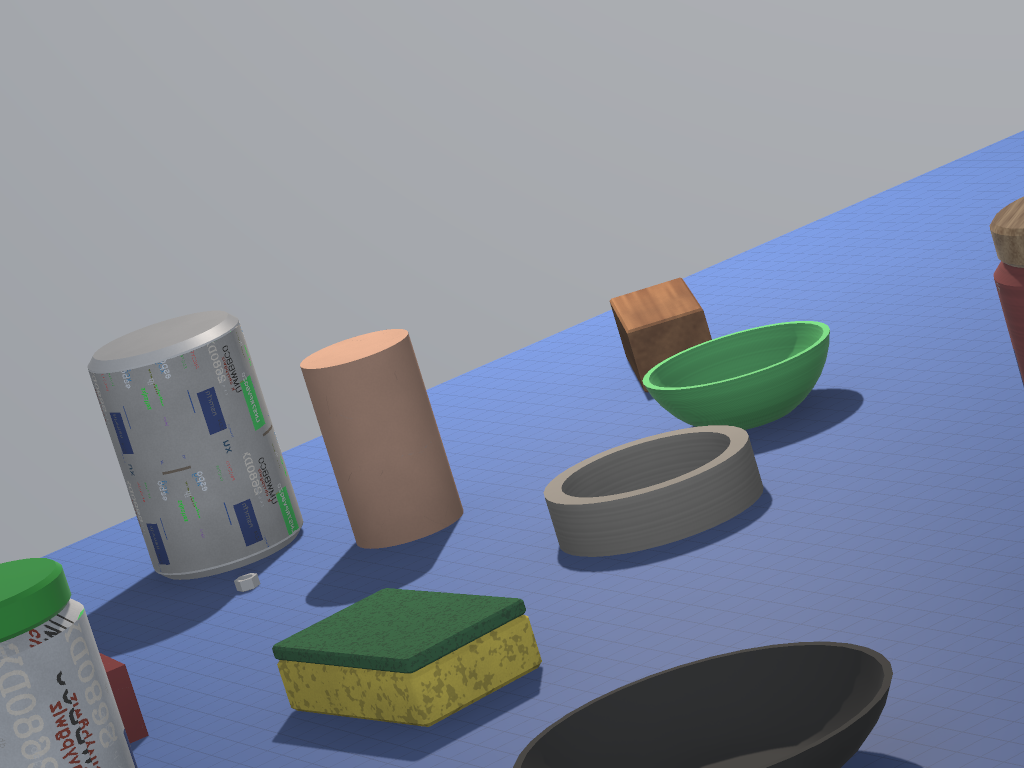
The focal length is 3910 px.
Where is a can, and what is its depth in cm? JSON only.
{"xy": [196, 445], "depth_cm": 180.0}
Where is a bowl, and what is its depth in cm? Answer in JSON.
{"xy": [742, 375], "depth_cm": 176.0}
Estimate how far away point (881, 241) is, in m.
2.083
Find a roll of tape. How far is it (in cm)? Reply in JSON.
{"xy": [653, 491], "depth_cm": 164.1}
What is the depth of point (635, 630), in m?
1.542
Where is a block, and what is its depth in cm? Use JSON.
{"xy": [658, 324], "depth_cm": 190.5}
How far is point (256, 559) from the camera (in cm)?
181.9
